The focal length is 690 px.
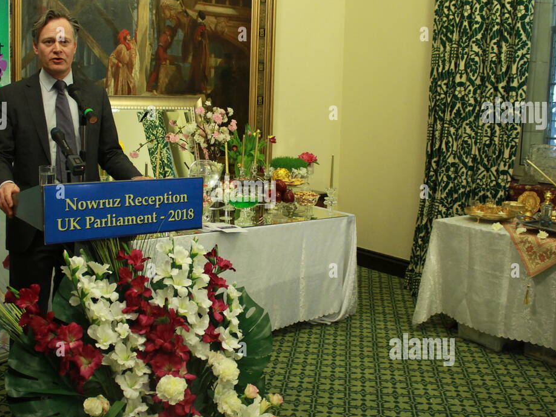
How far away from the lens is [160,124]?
5375mm

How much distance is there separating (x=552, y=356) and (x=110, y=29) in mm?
3782

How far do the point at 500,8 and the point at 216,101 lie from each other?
2.35 m

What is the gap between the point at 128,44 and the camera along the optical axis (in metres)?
5.21

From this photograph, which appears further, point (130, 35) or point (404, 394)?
point (130, 35)

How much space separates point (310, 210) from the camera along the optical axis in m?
4.90

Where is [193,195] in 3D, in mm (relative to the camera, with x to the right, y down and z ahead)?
(-250, -38, 2008)

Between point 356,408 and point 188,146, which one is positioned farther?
point 188,146

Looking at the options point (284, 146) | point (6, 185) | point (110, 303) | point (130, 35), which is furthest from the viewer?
point (284, 146)

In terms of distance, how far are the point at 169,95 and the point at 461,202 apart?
2488 millimetres

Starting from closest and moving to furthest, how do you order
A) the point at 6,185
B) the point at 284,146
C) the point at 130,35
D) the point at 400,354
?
1. the point at 6,185
2. the point at 400,354
3. the point at 130,35
4. the point at 284,146

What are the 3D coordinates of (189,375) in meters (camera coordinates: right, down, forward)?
(-0.22, 0.41, 1.67)

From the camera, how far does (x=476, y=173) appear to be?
545 centimetres

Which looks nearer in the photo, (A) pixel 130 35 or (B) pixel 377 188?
(A) pixel 130 35

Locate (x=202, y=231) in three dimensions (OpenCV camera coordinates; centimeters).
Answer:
(-44, 14, 399)

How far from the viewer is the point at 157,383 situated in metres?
1.64

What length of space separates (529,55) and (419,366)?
249cm

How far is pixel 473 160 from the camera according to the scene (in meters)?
5.50

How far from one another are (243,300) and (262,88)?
14.3 ft

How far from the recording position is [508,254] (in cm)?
431

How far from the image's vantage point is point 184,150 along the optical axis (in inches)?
208

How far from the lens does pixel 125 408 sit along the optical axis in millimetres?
1657

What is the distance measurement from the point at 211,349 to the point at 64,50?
1.56 meters
